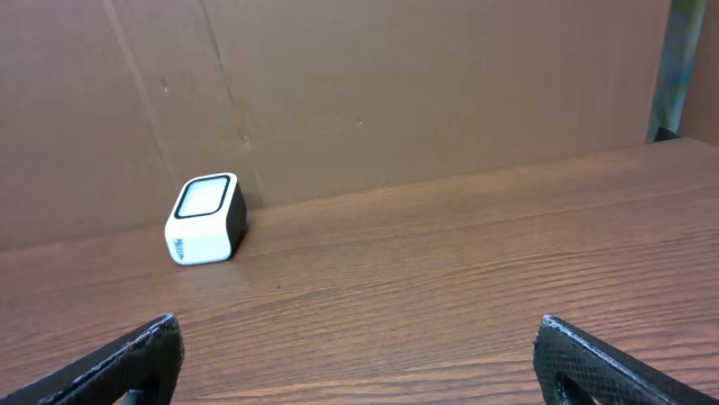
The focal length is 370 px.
Q1. From the camera's point of view, which is nearer: the surface at column 209, row 214 or the surface at column 93, row 176?
A1. The surface at column 209, row 214.

Q2. Say how much deeper the surface at column 169, row 186 sits than the surface at column 548, row 371. (Unit: inches)
A2. 21.9 inches.

Q3. I want to know how far the surface at column 491, row 143 is from the camera. (Unit: inches)
A3. 23.8 inches.

Q4. What's the spatial distance between the surface at column 491, row 143 and the surface at column 90, row 318 (inches)?
A4. 24.4 inches.

Q5. What's the depth to the surface at column 90, row 318 (inches)?
A5. 17.3 inches.

Q6. Checking: how far is the surface at column 462, row 52 from my camera right now (inches)?
A6. 21.5 inches.

